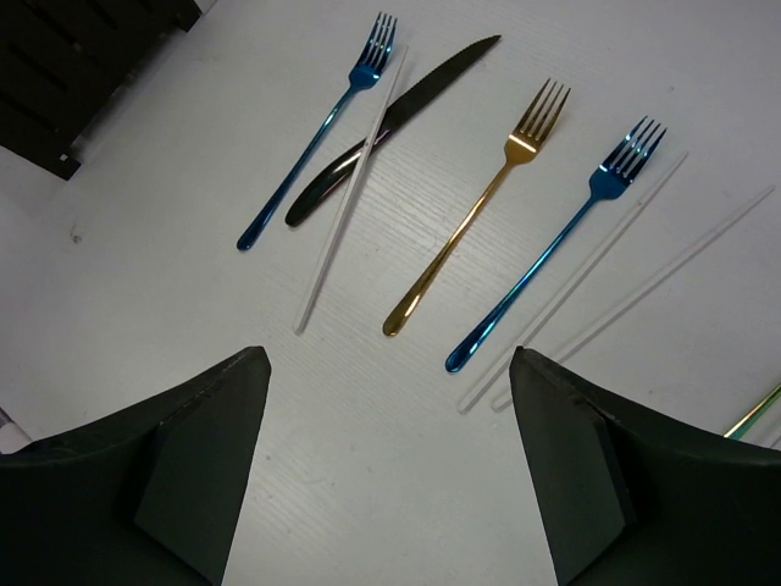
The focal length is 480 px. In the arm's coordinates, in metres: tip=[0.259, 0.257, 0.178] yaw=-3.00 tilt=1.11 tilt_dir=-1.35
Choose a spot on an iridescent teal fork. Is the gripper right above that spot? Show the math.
Iridescent teal fork: at (614, 176)
Where the gripper would land: (434, 387)
Gap right in the picture ~ 0.128 m
Gap up in the picture ~ 0.137 m
Picture right, in the arm's axes = (cos(yaw), sin(yaw)) = (cos(-3.00), sin(-3.00)) = (-0.990, -0.141)
Picture up, in the arm's axes = (-sin(yaw), cos(yaw)) = (0.141, -0.990)
Move = gap right * picture right + gap up * picture up = 0.128 * (-0.990, -0.141) + 0.137 * (0.141, -0.990) = (-0.107, -0.154) m
Goal = tip + move = (0.259, 0.257) + (-0.107, -0.154) = (0.152, 0.103) m
Length of the move = sqrt((-0.107)**2 + (-0.154)**2) = 0.188 m
Lined up (within 0.02 m)? 0.188 >= 0.02, so no
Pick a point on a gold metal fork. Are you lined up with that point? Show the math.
Gold metal fork: at (525, 143)
Where the gripper would land: (434, 387)
Gap right in the picture ~ 0.071 m
Gap up in the picture ~ 0.169 m
Picture right, in the arm's axes = (cos(yaw), sin(yaw)) = (cos(-3.00), sin(-3.00)) = (-0.990, -0.141)
Picture up, in the arm's axes = (-sin(yaw), cos(yaw)) = (0.141, -0.990)
Move = gap right * picture right + gap up * picture up = 0.071 * (-0.990, -0.141) + 0.169 * (0.141, -0.990) = (-0.046, -0.177) m
Goal = tip + move = (0.259, 0.257) + (-0.046, -0.177) = (0.213, 0.080) m
Length of the move = sqrt((-0.046)**2 + (-0.177)**2) = 0.183 m
Lined up (within 0.02 m)? 0.183 >= 0.02, so no
